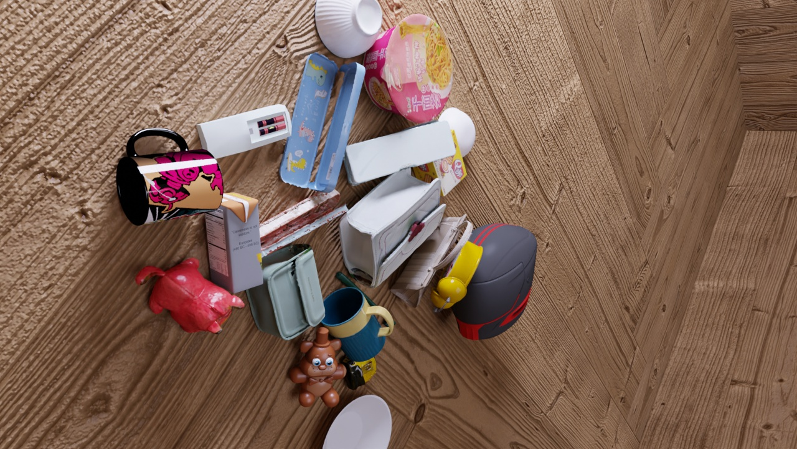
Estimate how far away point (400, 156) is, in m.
0.949
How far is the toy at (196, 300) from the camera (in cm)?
73.8
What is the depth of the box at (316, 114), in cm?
87.6
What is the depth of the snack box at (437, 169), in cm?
109.8
